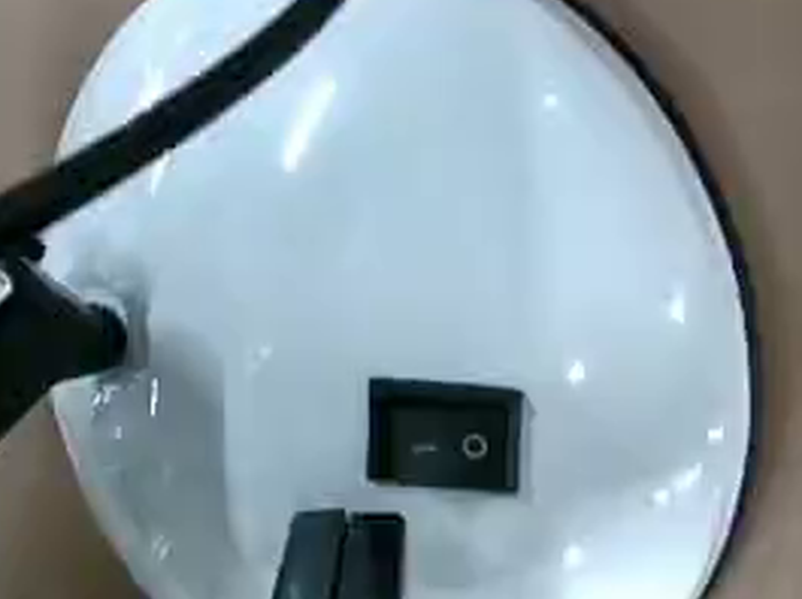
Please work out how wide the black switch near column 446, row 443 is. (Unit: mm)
Approx. 17mm
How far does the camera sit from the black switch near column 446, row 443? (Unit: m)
Approx. 0.18m
